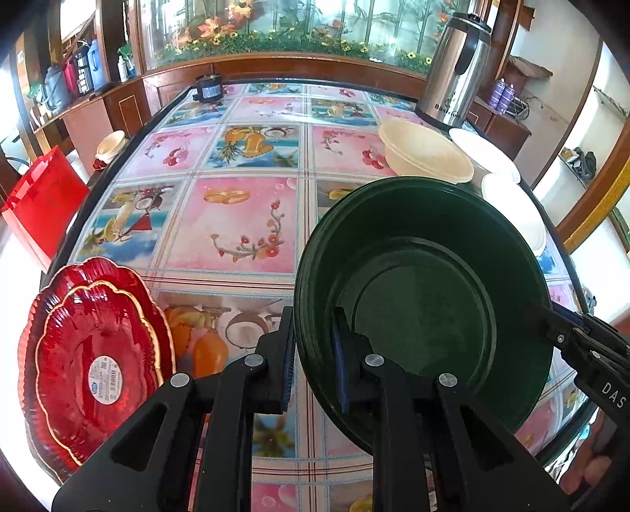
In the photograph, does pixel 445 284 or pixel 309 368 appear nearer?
pixel 309 368

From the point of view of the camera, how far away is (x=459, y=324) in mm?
151

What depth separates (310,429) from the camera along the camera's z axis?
5.46 inches

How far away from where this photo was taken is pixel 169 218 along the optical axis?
22.8cm

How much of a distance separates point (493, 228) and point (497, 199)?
20.1cm

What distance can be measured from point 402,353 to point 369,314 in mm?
35

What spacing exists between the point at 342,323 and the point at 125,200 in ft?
1.00

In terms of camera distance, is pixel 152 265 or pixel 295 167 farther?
pixel 295 167

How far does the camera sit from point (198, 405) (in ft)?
0.21

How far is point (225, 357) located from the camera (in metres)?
0.16

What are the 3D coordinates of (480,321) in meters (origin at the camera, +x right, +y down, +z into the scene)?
(0.129, 0.049, 0.150)

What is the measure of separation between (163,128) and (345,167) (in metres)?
0.34

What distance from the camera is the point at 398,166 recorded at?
0.906ft

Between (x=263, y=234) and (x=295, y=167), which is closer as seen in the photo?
(x=263, y=234)

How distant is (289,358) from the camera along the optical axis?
83 mm

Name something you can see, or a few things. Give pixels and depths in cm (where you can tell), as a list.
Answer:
- red bag [43, 197]
- patterned table [244, 221]: 23.4 cm

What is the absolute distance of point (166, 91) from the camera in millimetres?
896

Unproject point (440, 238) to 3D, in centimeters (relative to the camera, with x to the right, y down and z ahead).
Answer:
(10.0, -1.5, 17.0)
